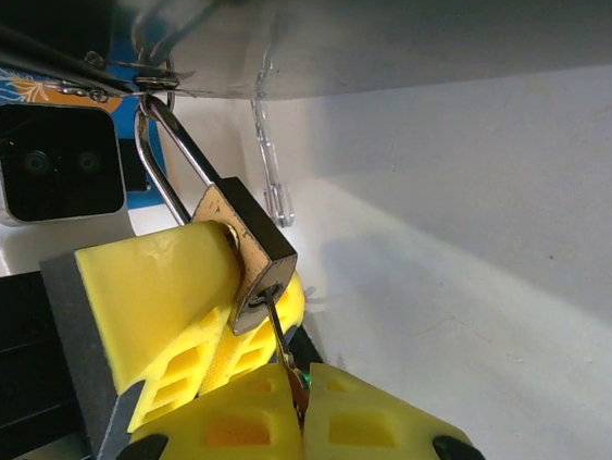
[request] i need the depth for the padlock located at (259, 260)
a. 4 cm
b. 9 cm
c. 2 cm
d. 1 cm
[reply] b
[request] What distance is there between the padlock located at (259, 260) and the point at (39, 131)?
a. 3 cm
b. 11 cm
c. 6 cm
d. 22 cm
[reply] b
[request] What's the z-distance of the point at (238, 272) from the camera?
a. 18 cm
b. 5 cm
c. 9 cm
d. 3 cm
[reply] c
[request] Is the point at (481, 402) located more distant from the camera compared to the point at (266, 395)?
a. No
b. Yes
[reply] b
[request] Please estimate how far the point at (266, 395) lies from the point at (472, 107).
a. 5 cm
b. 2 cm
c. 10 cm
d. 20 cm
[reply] c
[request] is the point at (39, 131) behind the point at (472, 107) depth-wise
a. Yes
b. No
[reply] a
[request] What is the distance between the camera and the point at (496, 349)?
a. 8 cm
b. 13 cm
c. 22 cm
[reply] b
